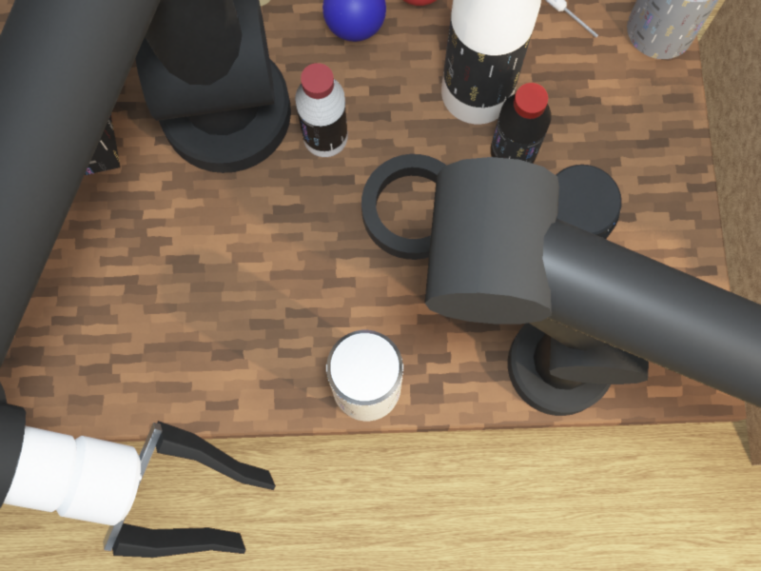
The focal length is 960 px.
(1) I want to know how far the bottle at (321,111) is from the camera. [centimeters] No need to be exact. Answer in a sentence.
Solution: Seen from the camera, the bottle at (321,111) lies at a depth of 90 centimetres.
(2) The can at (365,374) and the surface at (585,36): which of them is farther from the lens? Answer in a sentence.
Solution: Looking at the can at (365,374) and the surface at (585,36), the one further back is the surface at (585,36).
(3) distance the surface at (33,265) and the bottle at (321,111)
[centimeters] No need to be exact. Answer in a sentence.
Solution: From the surface at (33,265) to the bottle at (321,111) it is 36 centimetres.
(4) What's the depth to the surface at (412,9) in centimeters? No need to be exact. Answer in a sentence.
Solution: The surface at (412,9) appears at a camera distance of 104 centimetres.
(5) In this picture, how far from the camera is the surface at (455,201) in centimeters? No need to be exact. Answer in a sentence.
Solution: The picture puts the surface at (455,201) at a depth of 57 centimetres.
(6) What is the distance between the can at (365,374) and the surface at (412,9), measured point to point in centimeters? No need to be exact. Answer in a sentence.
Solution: Taking depth into account, the can at (365,374) and the surface at (412,9) are 44 centimetres apart.
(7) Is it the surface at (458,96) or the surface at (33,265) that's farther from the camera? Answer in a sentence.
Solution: Out of the surface at (458,96) and the surface at (33,265), the one further from the camera is the surface at (458,96).
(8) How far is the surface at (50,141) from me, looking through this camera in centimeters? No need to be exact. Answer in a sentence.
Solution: Measured from the camera, the surface at (50,141) is 59 centimetres away.
